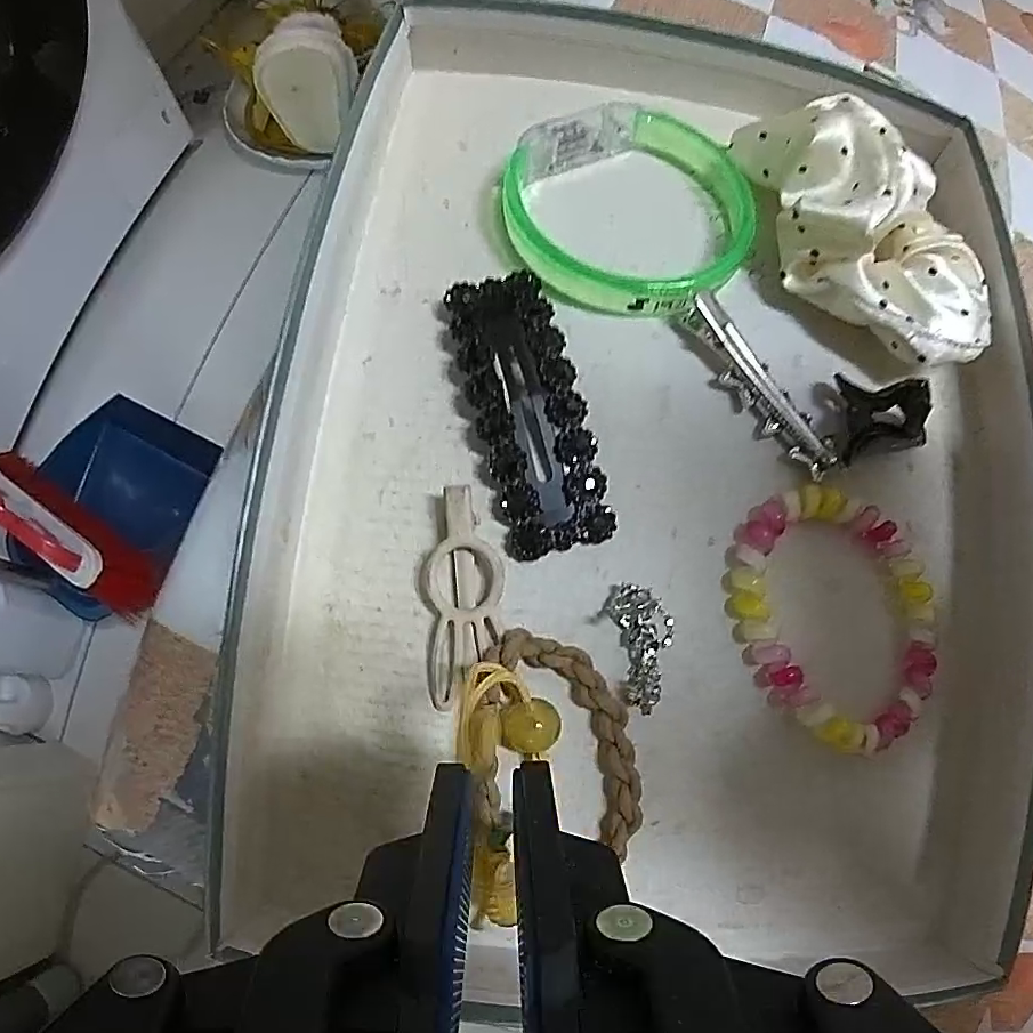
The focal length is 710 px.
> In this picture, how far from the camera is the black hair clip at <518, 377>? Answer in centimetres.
I'd say 18 cm.
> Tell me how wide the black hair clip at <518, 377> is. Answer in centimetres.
Something like 3 cm.
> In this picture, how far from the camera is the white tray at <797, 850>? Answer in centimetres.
17 cm, roughly.
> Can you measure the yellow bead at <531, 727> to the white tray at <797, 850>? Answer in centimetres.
8 cm
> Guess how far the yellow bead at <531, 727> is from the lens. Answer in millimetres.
Depth: 170 mm.
